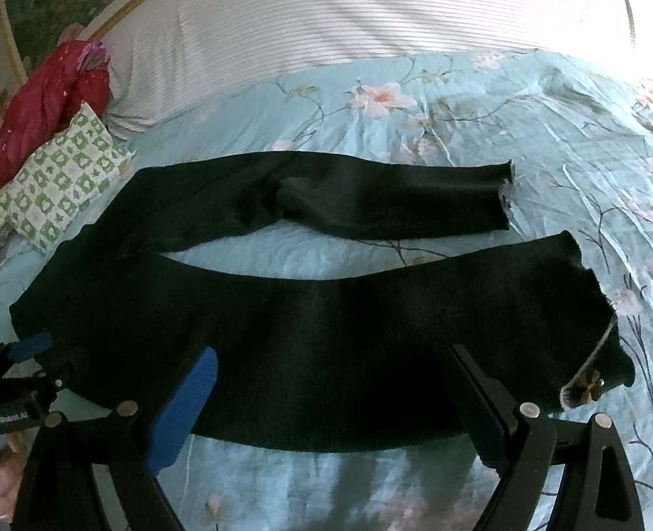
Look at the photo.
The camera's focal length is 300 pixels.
Depth to the spot at (147, 57), please. Give it in millimeters.
Answer:
Depth: 456 mm.
Measure the straight-line distance from the spot at (233, 97) to the spot at (513, 312). Give it in millimeters.
Answer:
About 626 mm apart.
So how far away from us is the spot at (233, 97) in this picture? Give it in millimeters.
Answer:
Around 540 mm.
The spot at (448, 294) closer than 210 mm to the lens?
Answer:
yep
Depth of the spot at (489, 280) from the viewer? Give it in millimeters.
Answer:
I'd estimate 165 mm.
The spot at (489, 280) is how far from the spot at (210, 87)? Give it in millimeters.
Answer:
Around 636 mm, point to point.
From the camera, how far is the spot at (210, 87)? Give it in millimeters.
Answer:
Depth: 526 mm.
What is the distance between the camera and the spot at (513, 312)? Give it in millimeters.
Answer:
Maybe 147 mm.
